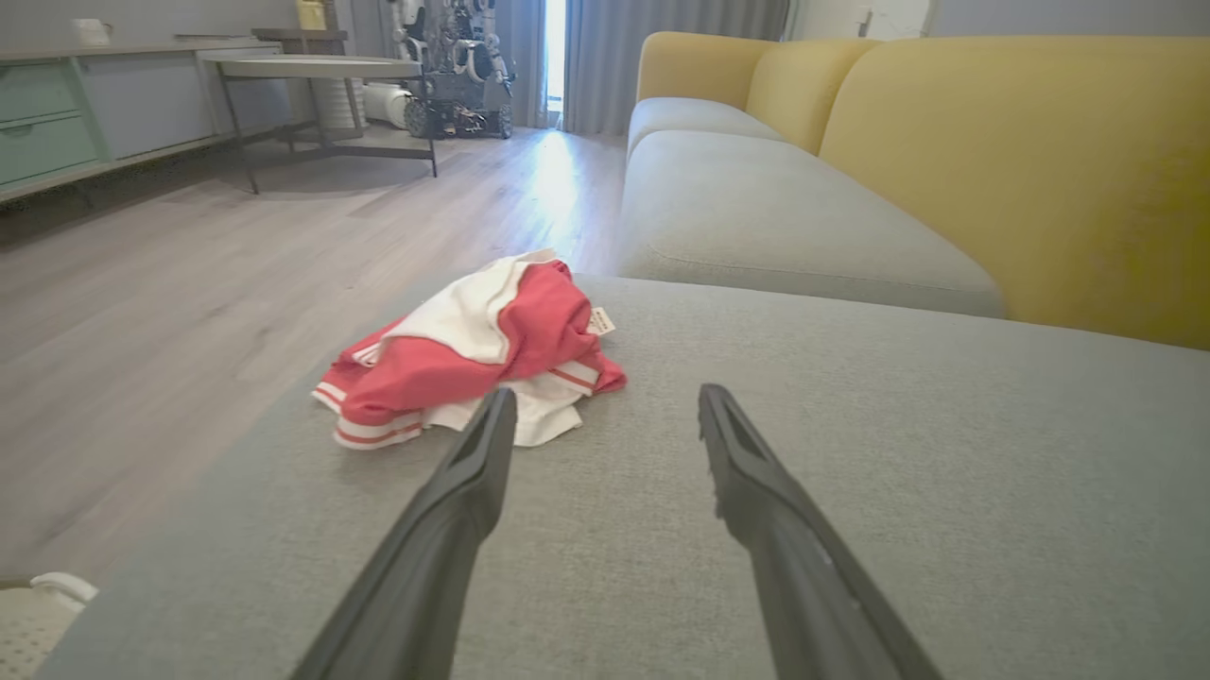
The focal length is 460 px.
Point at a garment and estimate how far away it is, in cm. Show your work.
Pixel: (493, 333)
Endpoints: (339, 442), (589, 317)
Size in the image = √((589 − 339)² + (442 − 317)²) = 280 px
Actual size ≈ 15.6 cm
Distance from the camera = focal length × actual size / size in the image = 460 × 15.6 / 280 = 25.6 cm
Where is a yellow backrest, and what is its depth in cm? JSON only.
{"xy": [1027, 138], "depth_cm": 68.7}
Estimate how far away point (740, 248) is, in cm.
65.9
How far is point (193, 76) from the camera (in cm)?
177.7
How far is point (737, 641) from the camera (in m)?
0.192
